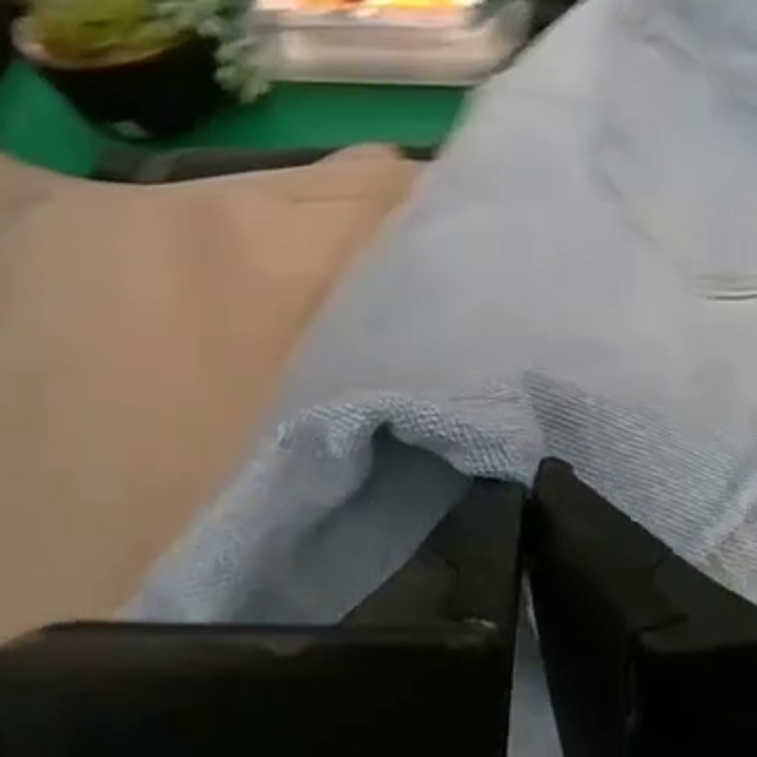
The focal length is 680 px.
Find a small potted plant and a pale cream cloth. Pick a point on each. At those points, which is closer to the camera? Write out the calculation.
Small potted plant: pixel (148, 62), depth ~ 33.8 cm
Pale cream cloth: pixel (32, 345), depth ~ 19.9 cm
Compare the depths: 19.9 < 33.8
Closer: pale cream cloth
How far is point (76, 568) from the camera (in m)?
0.168
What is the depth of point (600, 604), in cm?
6.8
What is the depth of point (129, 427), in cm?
19.1
